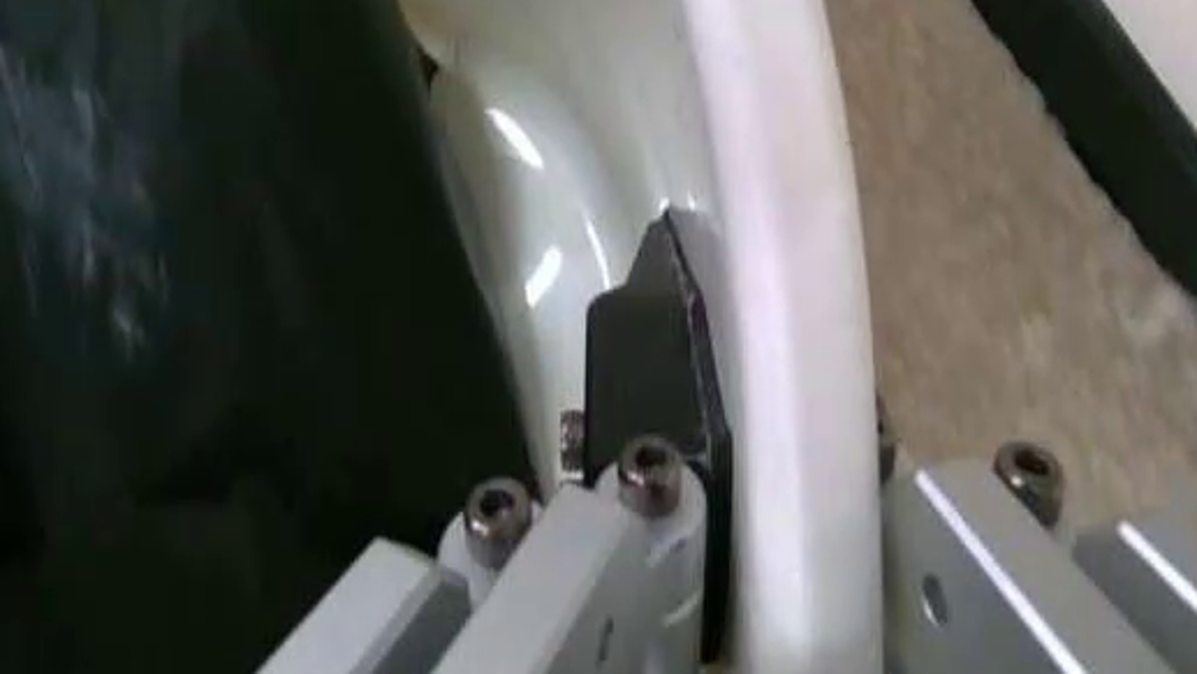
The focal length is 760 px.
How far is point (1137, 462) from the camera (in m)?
0.338
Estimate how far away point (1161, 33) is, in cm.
28.7
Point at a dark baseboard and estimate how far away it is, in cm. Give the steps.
Position in the image: (1131, 135)
Endpoints: (1051, 112), (1135, 50)
Span in the image = √((1135 − 1051)² + (112 − 50)²) = 104 px
Real span ≈ 4.3 cm
Distance from the camera = focal length × real span ÷ span in the image = 760 × 4.3 ÷ 104 = 31.4 cm
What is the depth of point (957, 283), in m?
0.346
